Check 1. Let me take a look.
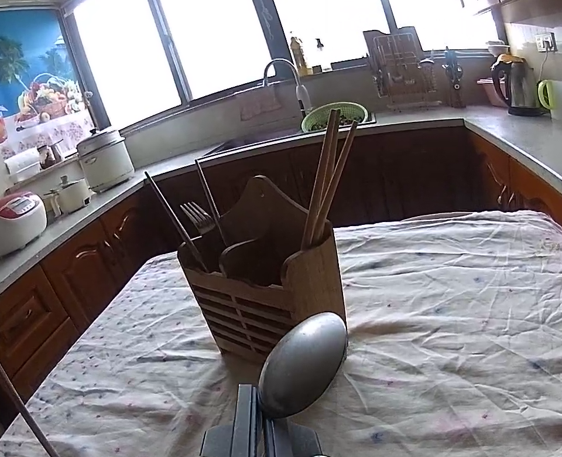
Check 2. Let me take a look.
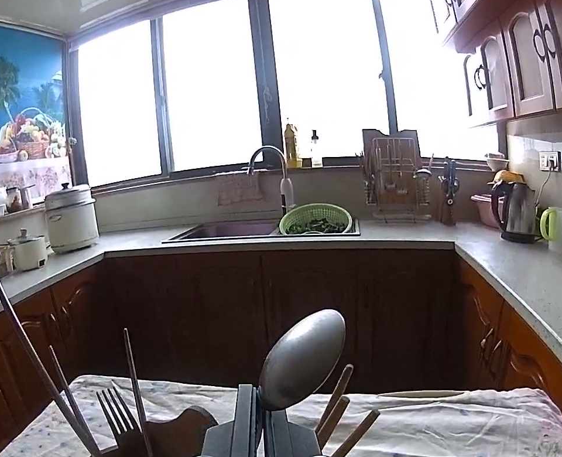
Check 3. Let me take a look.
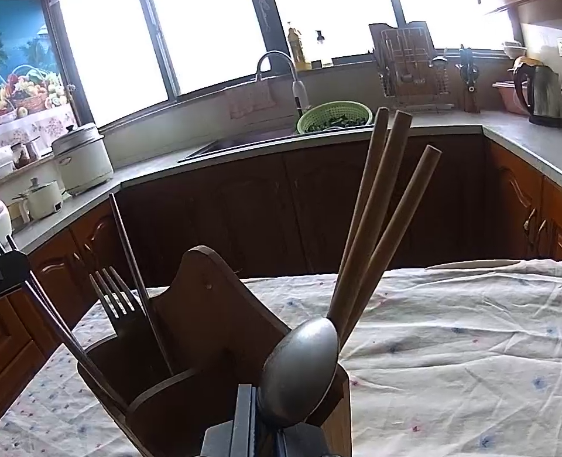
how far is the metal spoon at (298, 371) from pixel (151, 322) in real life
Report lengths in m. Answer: 0.146 meters.
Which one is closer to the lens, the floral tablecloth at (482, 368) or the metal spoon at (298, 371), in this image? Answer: The metal spoon.
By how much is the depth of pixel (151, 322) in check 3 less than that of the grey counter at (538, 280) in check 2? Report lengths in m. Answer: 0.527 meters.
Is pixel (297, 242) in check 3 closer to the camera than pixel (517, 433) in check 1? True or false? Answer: False.
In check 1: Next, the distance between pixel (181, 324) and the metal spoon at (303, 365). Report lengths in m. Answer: 0.413 meters.
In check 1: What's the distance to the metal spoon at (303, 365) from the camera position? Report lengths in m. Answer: 0.095 meters.
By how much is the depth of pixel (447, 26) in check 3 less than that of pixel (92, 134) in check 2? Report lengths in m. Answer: 0.681 meters.
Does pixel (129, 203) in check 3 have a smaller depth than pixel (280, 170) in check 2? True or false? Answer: True.
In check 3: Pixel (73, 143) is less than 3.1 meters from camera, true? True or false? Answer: True.
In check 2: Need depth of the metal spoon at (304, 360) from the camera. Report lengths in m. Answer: 0.096 meters.
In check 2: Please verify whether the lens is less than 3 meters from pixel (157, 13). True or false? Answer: True.
